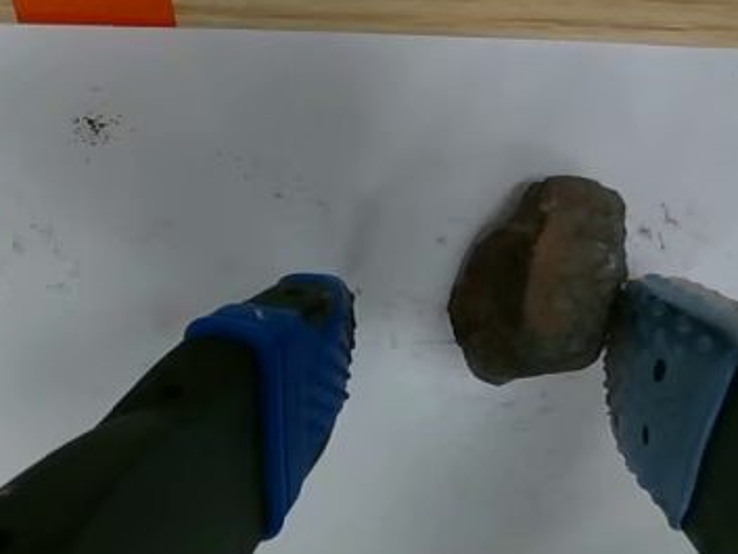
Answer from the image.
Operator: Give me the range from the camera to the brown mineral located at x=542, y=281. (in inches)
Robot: approximately 4.3 inches
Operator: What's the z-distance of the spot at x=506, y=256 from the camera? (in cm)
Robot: approximately 11.0 centimetres
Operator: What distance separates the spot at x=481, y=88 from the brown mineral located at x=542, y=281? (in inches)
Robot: approximately 1.0 inches
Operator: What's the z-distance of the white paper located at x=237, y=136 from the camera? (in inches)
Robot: approximately 4.3 inches
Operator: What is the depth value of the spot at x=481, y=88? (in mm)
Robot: approximately 106 millimetres
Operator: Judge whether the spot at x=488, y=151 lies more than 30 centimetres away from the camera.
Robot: no
